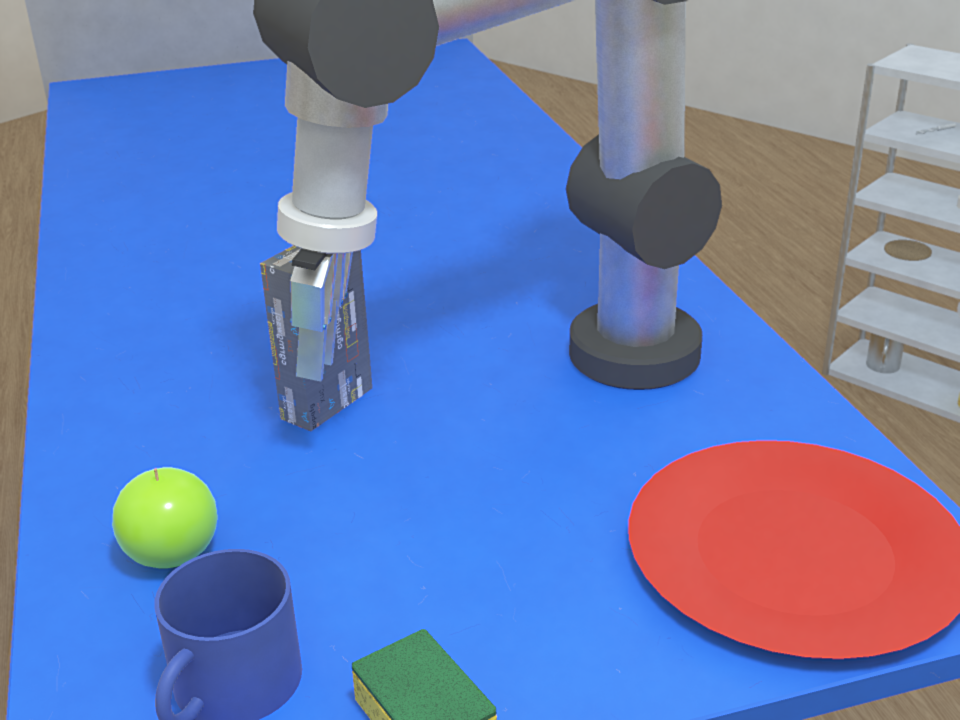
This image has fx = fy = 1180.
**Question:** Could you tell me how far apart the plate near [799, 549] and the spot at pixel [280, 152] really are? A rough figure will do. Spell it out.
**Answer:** One hundred seven centimetres.

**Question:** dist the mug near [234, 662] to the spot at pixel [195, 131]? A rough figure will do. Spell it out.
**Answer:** One hundred twenty-two centimetres.

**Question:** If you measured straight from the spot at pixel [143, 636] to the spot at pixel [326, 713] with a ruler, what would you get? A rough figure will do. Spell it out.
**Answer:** Seventeen centimetres.

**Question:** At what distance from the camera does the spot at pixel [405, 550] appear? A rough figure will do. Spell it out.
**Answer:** Ninety-six centimetres.

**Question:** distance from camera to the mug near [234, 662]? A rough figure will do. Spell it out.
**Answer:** Seventy-seven centimetres.

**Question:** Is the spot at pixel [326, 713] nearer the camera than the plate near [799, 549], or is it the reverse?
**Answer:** The spot at pixel [326, 713].

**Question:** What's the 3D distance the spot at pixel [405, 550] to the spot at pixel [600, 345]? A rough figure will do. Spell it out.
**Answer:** Thirty-two centimetres.

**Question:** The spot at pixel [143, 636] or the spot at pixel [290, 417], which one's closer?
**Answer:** The spot at pixel [143, 636].

